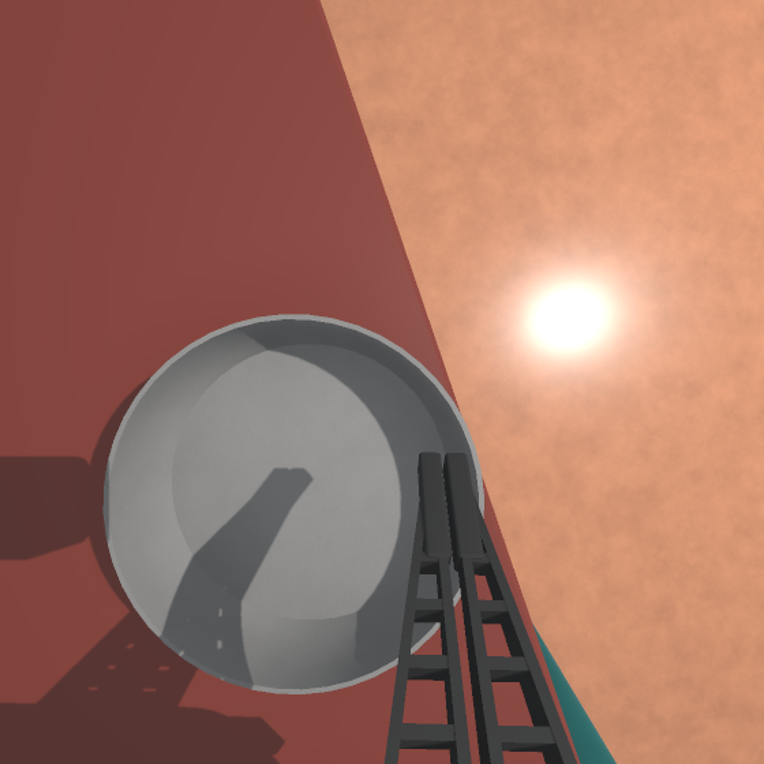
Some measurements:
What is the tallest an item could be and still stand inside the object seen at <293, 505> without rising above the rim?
About 0.028 m

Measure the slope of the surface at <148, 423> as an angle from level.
About 83°

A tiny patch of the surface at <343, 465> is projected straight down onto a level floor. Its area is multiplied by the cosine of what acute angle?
About 0°

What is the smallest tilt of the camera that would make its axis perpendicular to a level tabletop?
About 1°

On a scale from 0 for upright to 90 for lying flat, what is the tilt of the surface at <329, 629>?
About 22°

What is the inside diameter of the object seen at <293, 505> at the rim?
About 0.115 m

